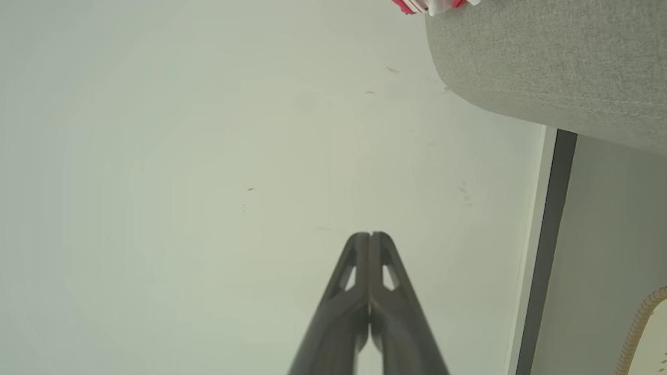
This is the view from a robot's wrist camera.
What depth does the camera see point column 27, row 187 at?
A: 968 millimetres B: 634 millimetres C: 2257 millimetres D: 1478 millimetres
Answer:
B
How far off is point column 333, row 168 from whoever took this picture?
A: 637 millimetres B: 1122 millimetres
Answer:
A
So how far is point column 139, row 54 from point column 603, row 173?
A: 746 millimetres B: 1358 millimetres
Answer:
A
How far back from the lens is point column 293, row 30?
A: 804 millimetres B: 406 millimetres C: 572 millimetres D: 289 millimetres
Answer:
C
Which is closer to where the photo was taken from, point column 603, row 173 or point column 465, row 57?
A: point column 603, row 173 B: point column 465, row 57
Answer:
B
